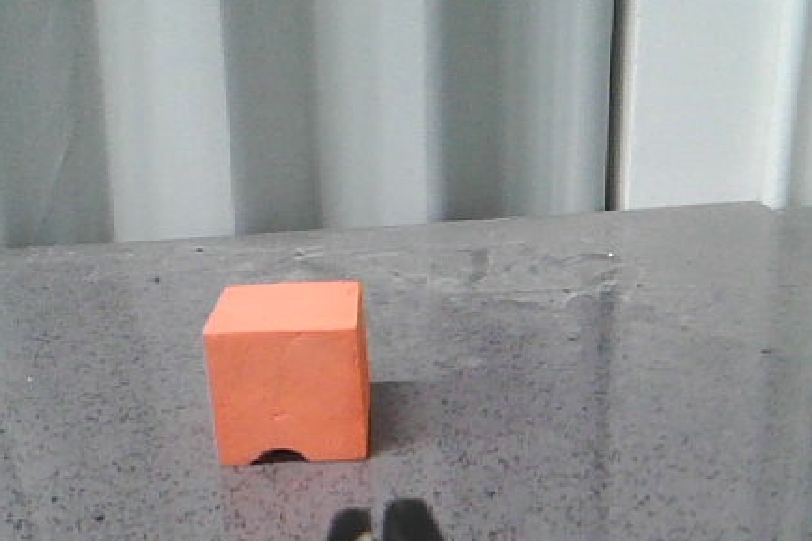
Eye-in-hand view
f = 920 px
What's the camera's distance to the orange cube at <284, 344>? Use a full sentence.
The orange cube at <284, 344> lies at roughly 0.363 meters from the camera.

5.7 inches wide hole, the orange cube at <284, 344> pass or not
Yes.

